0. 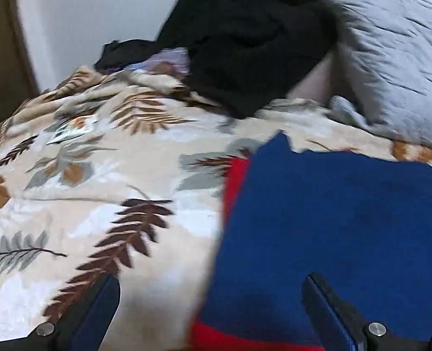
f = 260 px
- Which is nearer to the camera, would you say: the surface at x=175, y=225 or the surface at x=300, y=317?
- the surface at x=300, y=317
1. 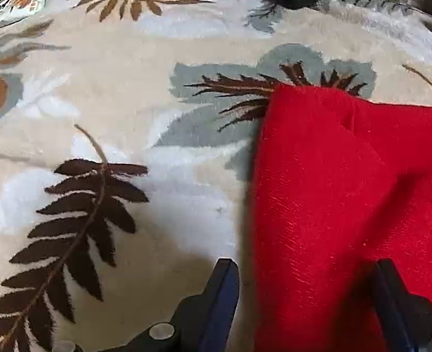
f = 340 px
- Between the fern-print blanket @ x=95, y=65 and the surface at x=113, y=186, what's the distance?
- 4.5 inches
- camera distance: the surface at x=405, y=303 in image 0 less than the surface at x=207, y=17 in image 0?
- yes
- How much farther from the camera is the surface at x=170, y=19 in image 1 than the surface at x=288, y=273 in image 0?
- 4.3 inches
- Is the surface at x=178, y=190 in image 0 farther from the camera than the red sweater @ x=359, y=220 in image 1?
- yes
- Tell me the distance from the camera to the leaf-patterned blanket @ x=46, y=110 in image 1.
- 8.5 inches
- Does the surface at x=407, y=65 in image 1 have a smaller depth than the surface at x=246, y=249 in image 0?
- no
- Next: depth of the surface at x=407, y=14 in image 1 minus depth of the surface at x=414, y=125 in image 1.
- 4.3 inches
